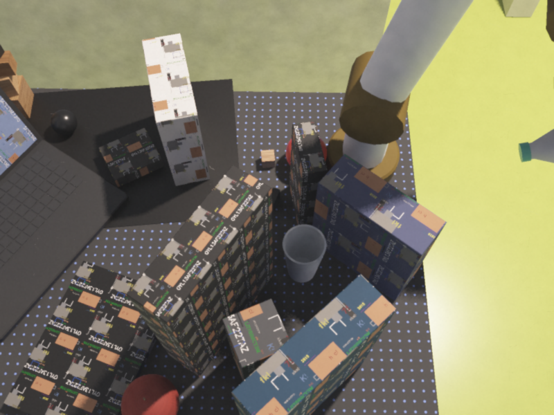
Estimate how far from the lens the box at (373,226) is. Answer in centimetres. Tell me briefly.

About 80.5 cm from the camera.

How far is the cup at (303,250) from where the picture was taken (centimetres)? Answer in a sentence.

That's 95.8 cm.

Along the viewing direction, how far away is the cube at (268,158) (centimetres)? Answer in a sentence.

I'd estimate 104.3 cm.

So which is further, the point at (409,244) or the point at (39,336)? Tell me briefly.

Farther: the point at (39,336)

